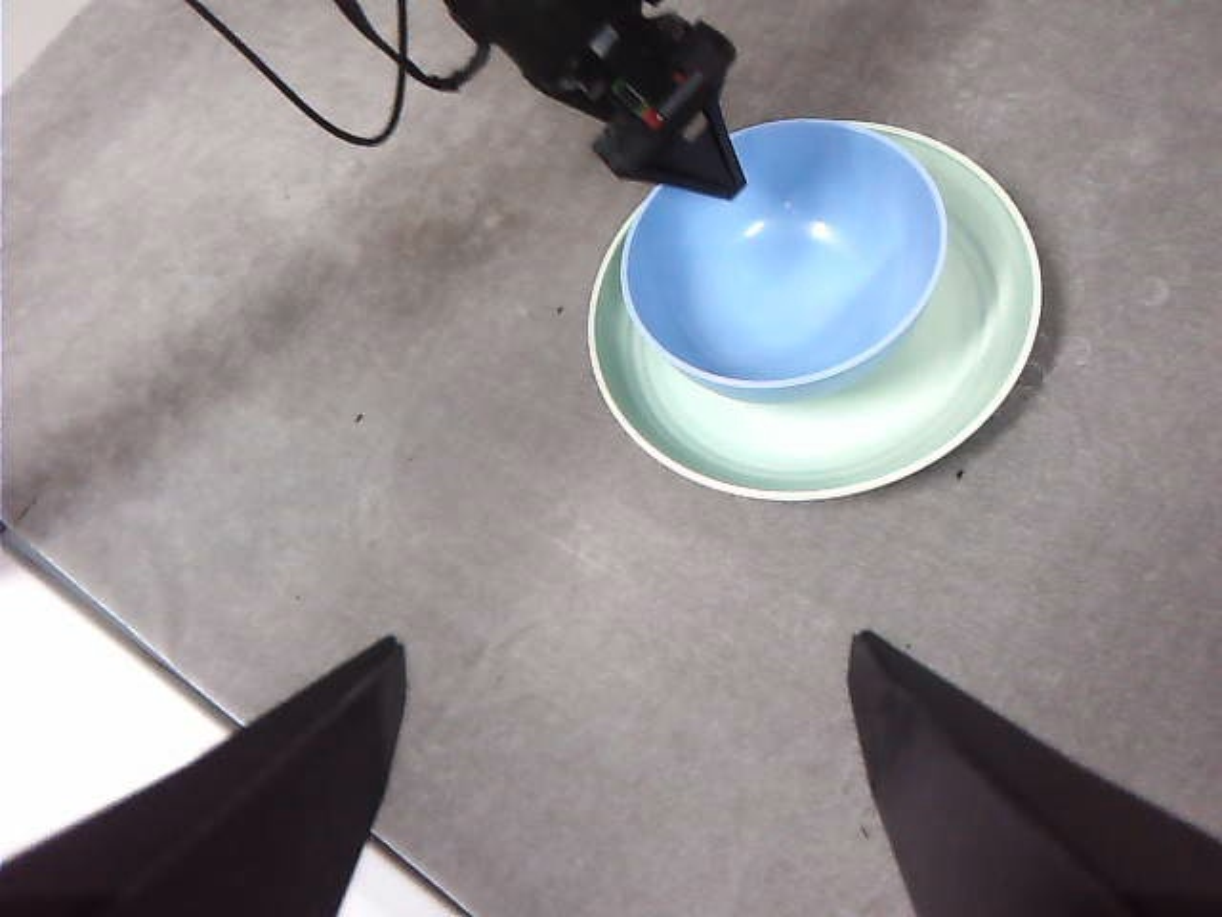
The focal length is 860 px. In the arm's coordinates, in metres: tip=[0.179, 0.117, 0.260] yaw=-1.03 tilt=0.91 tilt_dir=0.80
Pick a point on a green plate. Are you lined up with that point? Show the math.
Green plate: pixel (860, 438)
Spot straight below the gripper: (817, 828)
Error right in the picture ≈ 0.035 m
Error up in the picture ≈ 0.157 m
Picture right, in the arm's axes = (cos(yaw), sin(yaw)) = (cos(-1.03), sin(-1.03)) = (0.515, -0.857)
Picture up, in the arm's axes = (-sin(yaw), cos(yaw)) = (0.857, 0.515)
Move = error right * picture right + error up * picture up = 0.035 * (0.515, -0.857) + 0.157 * (0.857, 0.515) = (0.153, 0.051) m
Goal = tip + move = (0.179, 0.117) + (0.153, 0.051) = (0.332, 0.168) m
Length of the move = sqrt(0.153^2 + 0.051^2) = 0.161 m
Lined up (within 0.02 m)? 0.161 >= 0.02, so no
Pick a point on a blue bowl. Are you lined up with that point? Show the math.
Blue bowl: pixel (770, 291)
Spot straight below the gripper: (817, 828)
Error right in the picture ≈ 0.002 m
Error up in the picture ≈ 0.242 m
Picture right, in the arm's axes = (cos(yaw), sin(yaw)) = (cos(-1.03), sin(-1.03)) = (0.515, -0.857)
Picture up, in the arm's axes = (-sin(yaw), cos(yaw)) = (0.857, 0.515)
Move = error right * picture right + error up * picture up = 0.002 * (0.515, -0.857) + 0.242 * (0.857, 0.515) = (0.208, 0.123) m
Goal = tip + move = (0.179, 0.117) + (0.208, 0.123) = (0.387, 0.240) m
Length of the move = sqrt(0.208^2 + 0.123^2) = 0.242 m
Lined up (within 0.02 m)? 0.242 >= 0.02, so no
